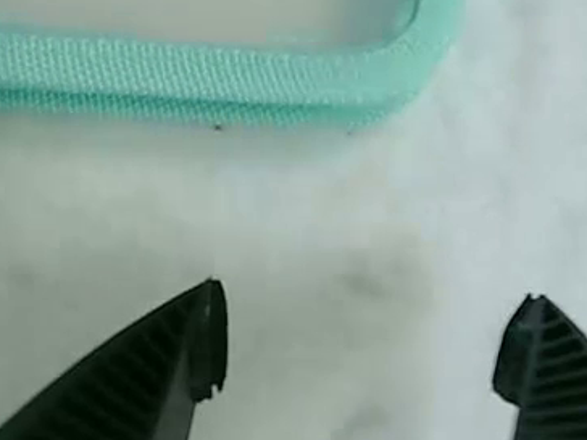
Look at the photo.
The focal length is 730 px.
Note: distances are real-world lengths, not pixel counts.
distance from the spot at pixel (487, 192) to the spot at pixel (328, 376) = 0.06m
the spot at pixel (66, 268) depth (from camera) = 0.16m
straight-line distance the spot at pixel (536, 163) to the spot at pixel (224, 28) = 0.08m
which nearer the spot at pixel (529, 311) vs the spot at pixel (224, 28) = the spot at pixel (529, 311)
the spot at pixel (136, 76) depth = 0.16m
